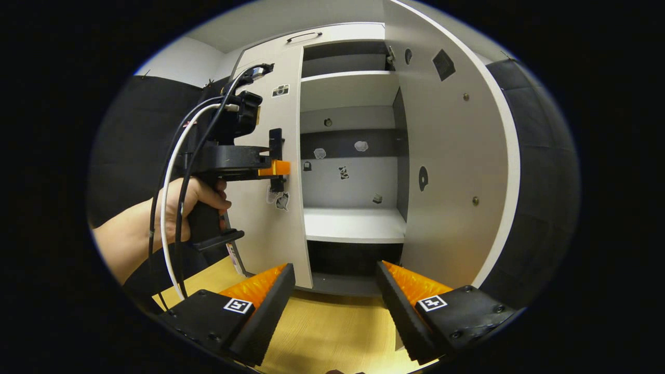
What's the depth to the point at [337, 111]?
(1) 91.9 cm
(2) 58.2 cm
(2)
The point at [439, 200] nearer to the lens than the point at [447, 227]?
(1) No
(2) Yes
(1)
Check if the point at [344, 102] is closer to camera than the point at [413, 231].
(1) No
(2) Yes
(1)
Work out how far the point at [447, 227] is from the point at [337, 111].
(1) 60.0 cm
(2) 176.3 cm
(3) 102.8 cm
(4) 302.2 cm
(1)
